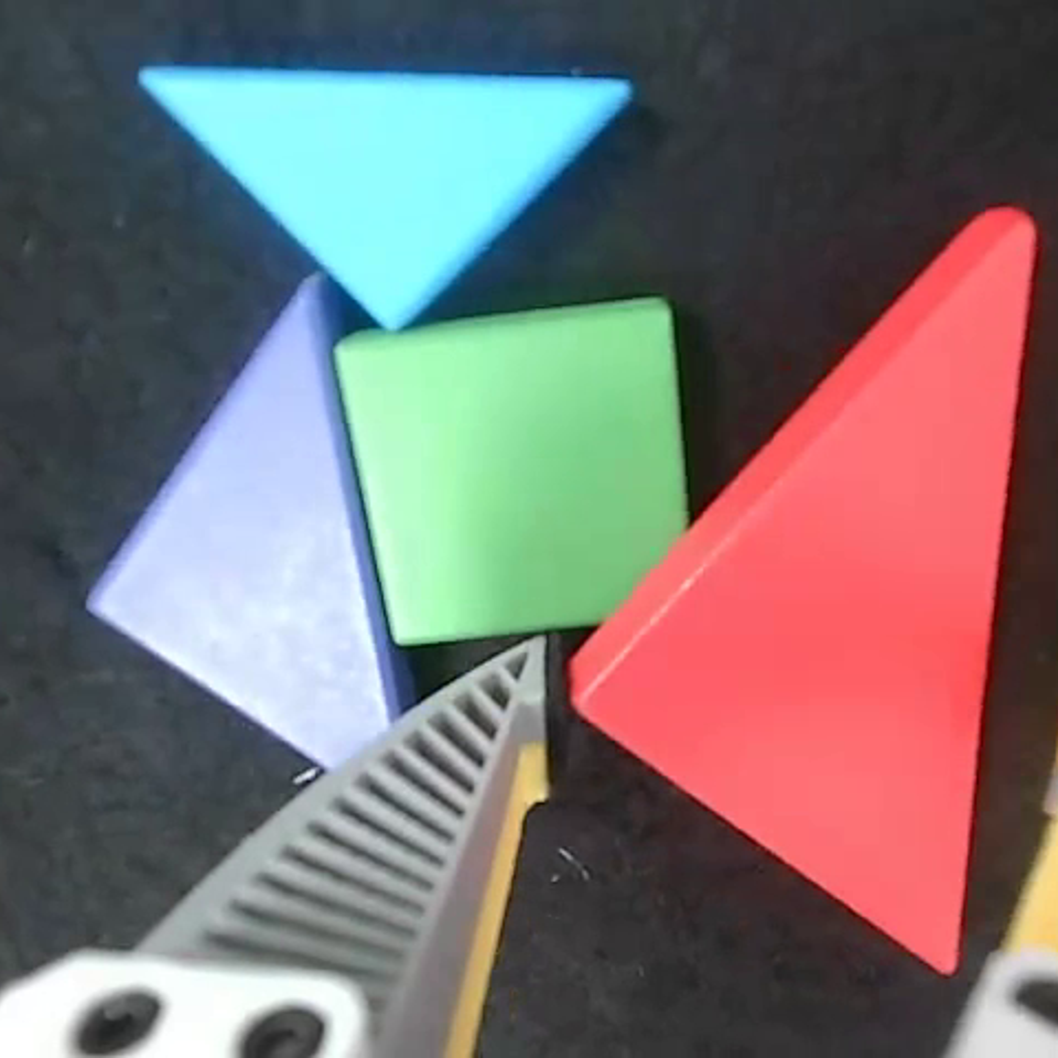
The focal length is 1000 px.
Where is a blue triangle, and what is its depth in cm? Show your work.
Pixel: (402, 166)
Edges: (380, 322), (385, 73)
Size in the image = sqrt((385 - 380)^2 + (322 - 73)^2) = 249 px
Real size ≈ 2.3 cm
Distance = focal length * real size / size in the image = 1000 * 2.3 / 249 = 9.2 cm
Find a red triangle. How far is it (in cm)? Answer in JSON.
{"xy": [843, 620], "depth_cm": 10.9}
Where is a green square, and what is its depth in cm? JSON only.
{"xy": [519, 463], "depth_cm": 10.3}
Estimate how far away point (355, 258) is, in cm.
9.8
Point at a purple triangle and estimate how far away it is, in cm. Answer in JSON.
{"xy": [261, 554], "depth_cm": 10.7}
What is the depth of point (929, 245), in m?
0.103
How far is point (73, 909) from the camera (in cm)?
13.5
